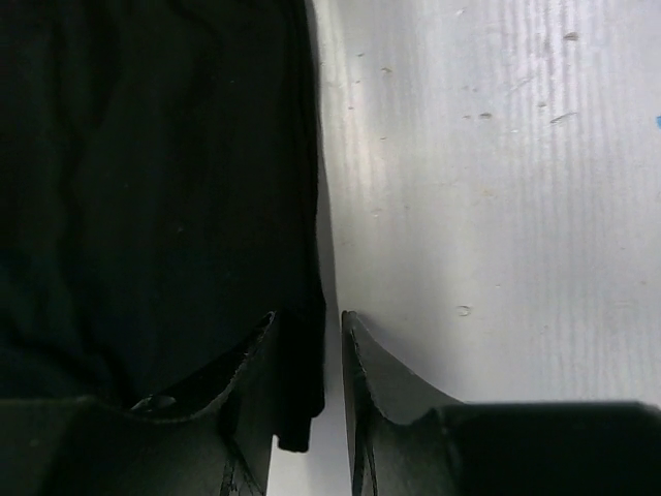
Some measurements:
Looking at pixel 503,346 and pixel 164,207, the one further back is pixel 164,207.
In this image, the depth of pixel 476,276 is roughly 5.4 inches.
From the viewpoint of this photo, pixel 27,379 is 7.5 inches away.
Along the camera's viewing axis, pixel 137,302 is 6.8 inches out.
